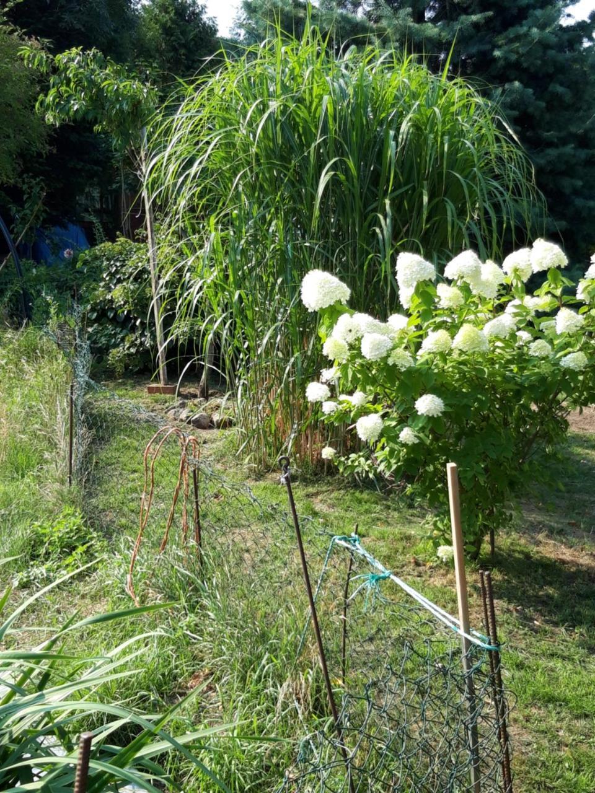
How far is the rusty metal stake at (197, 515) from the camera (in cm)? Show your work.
Opposite edges: (196, 465), (199, 561)
Actual size: about 38.5 cm
Size in the image = sqrt((199 - 196)^2 + (561 - 465)^2) = 96 px
Focal length: about 740 px
Distance from the camera = focal length * actual size / size in the image = 740 * 38.5 / 96 = 296.8 cm
